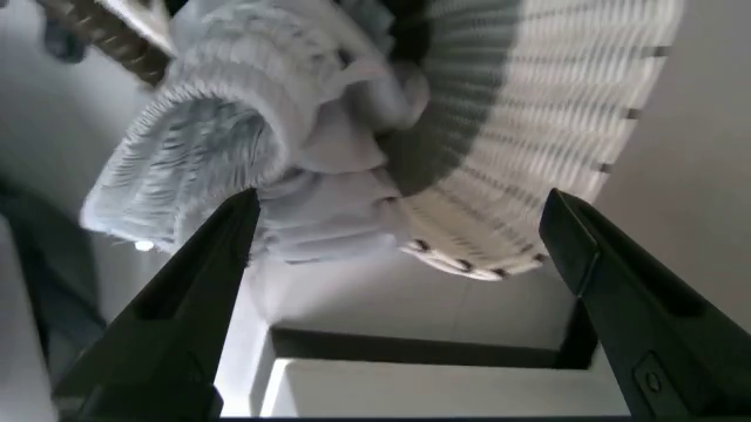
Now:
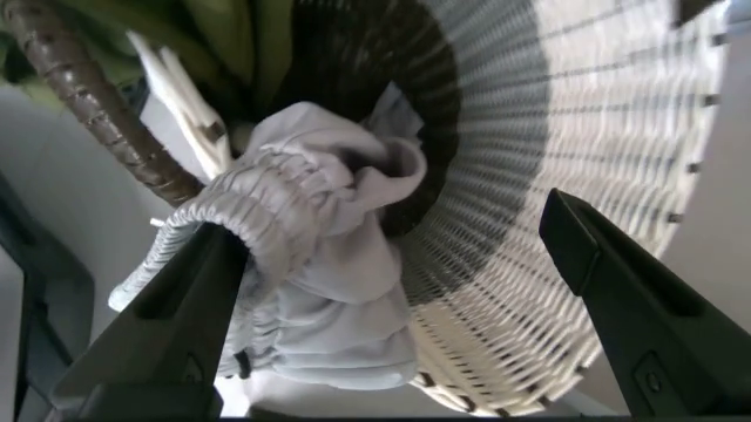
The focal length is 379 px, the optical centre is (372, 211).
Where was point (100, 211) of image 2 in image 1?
[79, 165]
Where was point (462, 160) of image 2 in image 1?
[439, 47]
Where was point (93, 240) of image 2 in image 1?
[80, 196]
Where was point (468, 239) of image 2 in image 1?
[453, 127]
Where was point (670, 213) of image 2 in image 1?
[654, 49]
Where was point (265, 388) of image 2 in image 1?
[282, 309]
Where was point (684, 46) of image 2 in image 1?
out of view
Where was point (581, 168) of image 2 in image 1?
[560, 25]
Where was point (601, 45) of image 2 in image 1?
out of view
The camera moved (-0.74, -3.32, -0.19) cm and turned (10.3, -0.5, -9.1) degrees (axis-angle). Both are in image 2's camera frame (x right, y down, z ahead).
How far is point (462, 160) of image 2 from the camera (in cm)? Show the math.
Match in image 1: (439, 47)
Lens distortion: small
With the camera's turn undone = (439, 47) rotated by (-10.3, 0.5, 9.1) degrees = (457, 134)
Shift in y = 134 − 160 = -26 px
Pixels from centre = 134 − 211 = -77 px
Depth = (focal length × move down − pixels from centre × move ahead) / shift = (379 × (-3.32) − (-77) × (-0.19)) / (-26) = (-1258.28 − 14.63) / (-26) = -1272.91 / (-26) = 49.0 cm
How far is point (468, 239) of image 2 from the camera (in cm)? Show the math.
Match in image 1: (453, 127)
Lens distortion: small
With the camera's turn undone = (453, 127) rotated by (-10.3, 0.5, 9.1) degrees = (462, 210)
Shift in y = 210 − 239 = -29 px
Pixels from centre = 210 − 211 = -1 px
Depth = (focal length × move down − pixels from centre × move ahead) / shift = (379 × (-3.32) − (-1) × (-0.19)) / (-29) = (-1258.28 − 0.19) / (-29) = -1258.47 / (-29) = 43.4 cm
